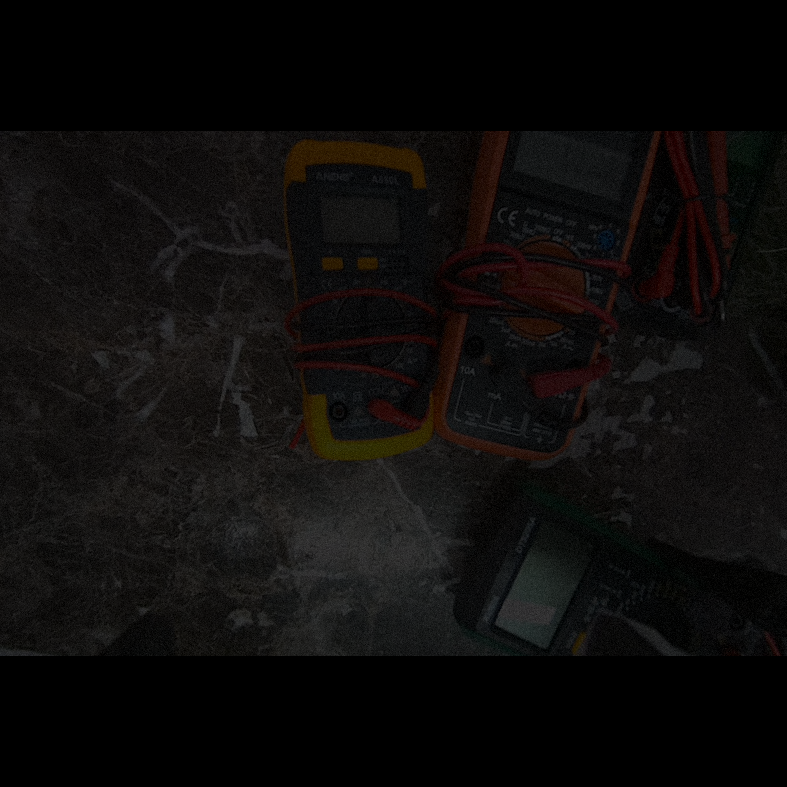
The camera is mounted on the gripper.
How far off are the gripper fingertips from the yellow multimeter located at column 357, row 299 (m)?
0.145 metres
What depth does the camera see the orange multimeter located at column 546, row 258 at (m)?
0.202 metres
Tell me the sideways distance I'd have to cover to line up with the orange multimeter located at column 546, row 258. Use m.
right 0.077 metres
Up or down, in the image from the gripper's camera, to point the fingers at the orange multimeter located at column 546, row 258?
up
